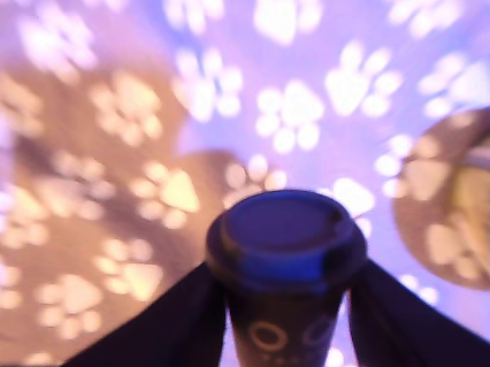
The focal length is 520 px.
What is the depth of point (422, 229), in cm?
24.7
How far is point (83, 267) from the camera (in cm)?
26.2
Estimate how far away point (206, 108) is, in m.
0.248
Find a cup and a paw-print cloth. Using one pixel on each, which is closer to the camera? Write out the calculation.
Cup: pixel (286, 251), depth ≈ 9.9 cm
Paw-print cloth: pixel (136, 50), depth ≈ 24.8 cm
Depths: 9.9 < 24.8
Answer: cup
